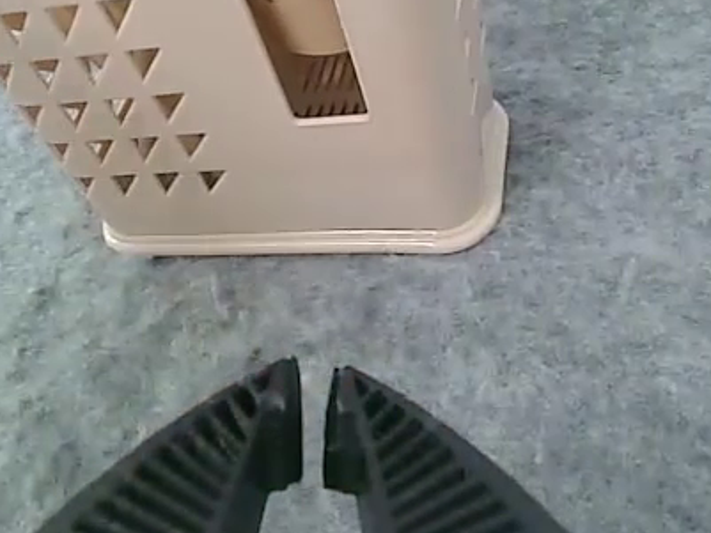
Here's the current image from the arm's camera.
Given the spot at pixel (465, 464) and the spot at pixel (509, 264), return the one farther from the camera. Reply in plain English. That's the spot at pixel (509, 264).
Q: distance between the spot at pixel (438, 0) and the spot at pixel (509, 264)? Reply in plain English. Roughly 85 mm.
Please identify which of the spot at pixel (335, 319) and the spot at pixel (518, 46) is nearest the camera. Reply in plain English. The spot at pixel (335, 319), by the look of it.
Checking: how far is the spot at pixel (309, 342) from my camera right now? Reply in plain English. The spot at pixel (309, 342) sits about 244 mm away.
Estimate the camera's range to the spot at pixel (34, 489). Reply in plain English. Approximately 235 mm.
